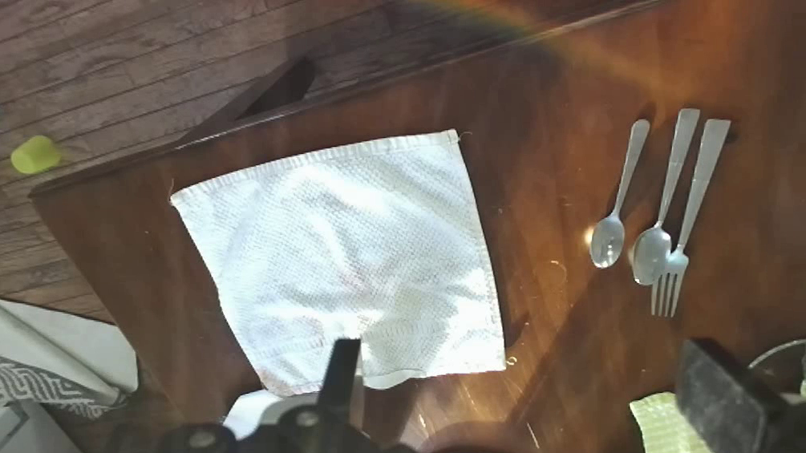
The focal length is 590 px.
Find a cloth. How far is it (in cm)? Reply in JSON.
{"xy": [334, 231], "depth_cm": 57.4}
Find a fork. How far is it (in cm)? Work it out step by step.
Location: (666, 287)
Edge pixels: (658, 315), (716, 118)
Apparent size = sqrt((716 - 658)**2 + (315 - 118)**2) = 205 px
Real size ~ 19.5 cm
Depth = focal length * real size / apparent size = 590 * 19.5 / 205 = 56.1 cm
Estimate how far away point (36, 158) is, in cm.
147.5
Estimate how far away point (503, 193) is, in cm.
53.5
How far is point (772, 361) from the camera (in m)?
0.596
